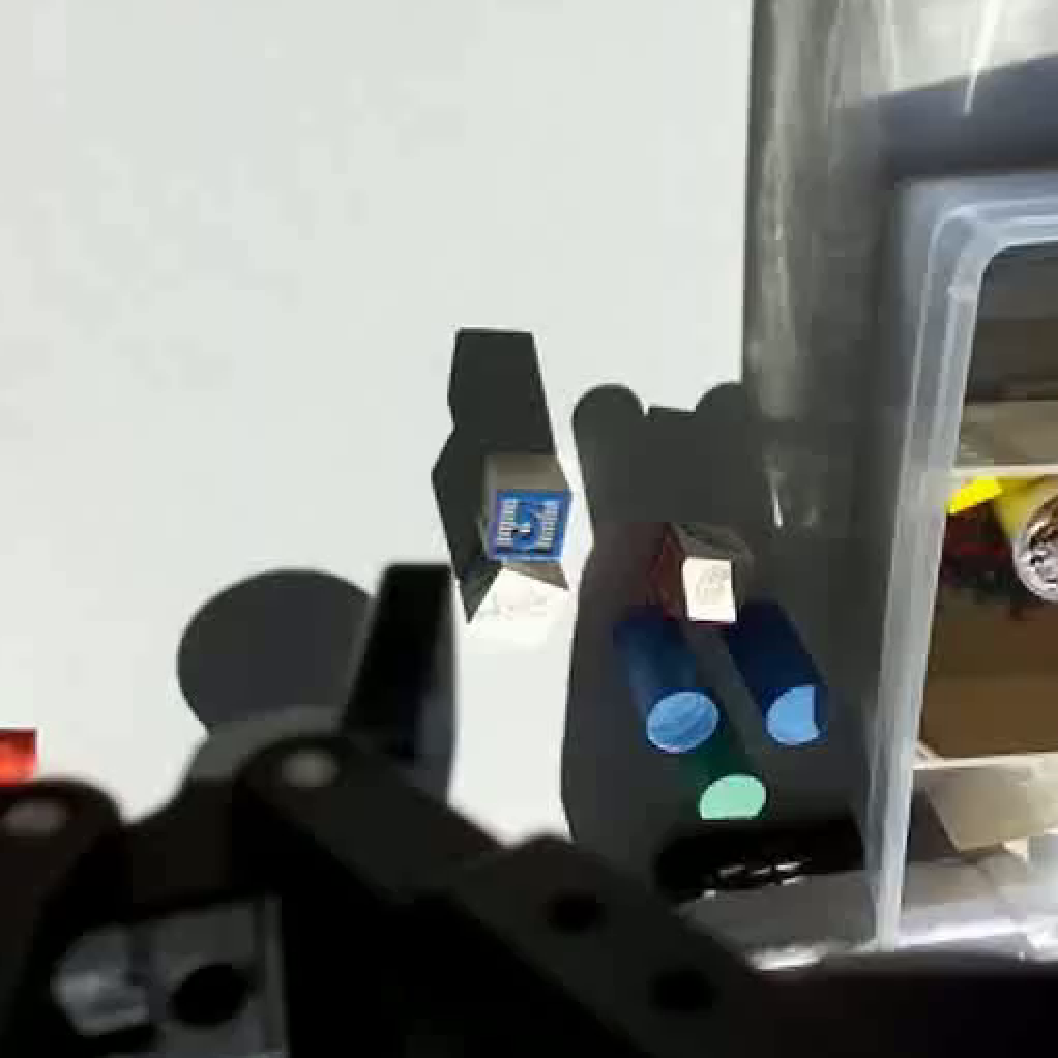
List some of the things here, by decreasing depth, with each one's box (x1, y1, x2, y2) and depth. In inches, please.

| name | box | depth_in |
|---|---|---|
| blue cylinder | [723, 600, 824, 747] | 24.3 |
| green cylinder | [675, 718, 766, 822] | 24.2 |
| blue cylinder | [613, 605, 721, 754] | 23.3 |

